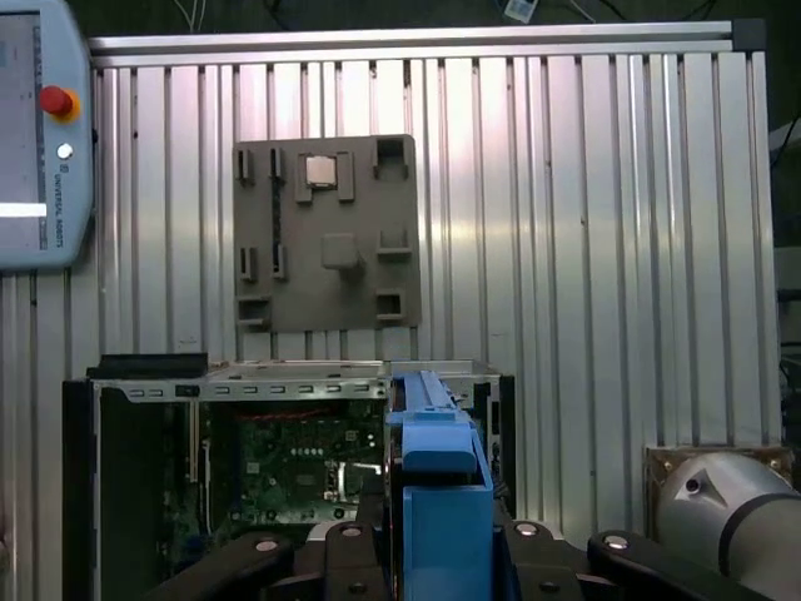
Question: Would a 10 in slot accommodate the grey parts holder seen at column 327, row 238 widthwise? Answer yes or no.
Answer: Yes.

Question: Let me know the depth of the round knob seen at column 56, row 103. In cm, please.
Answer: It's 51.8 cm away.

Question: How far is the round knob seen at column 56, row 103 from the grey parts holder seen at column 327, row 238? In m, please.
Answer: Somewhere around 0.351 m.

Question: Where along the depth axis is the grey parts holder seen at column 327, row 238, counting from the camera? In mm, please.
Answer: Roughly 424 mm.

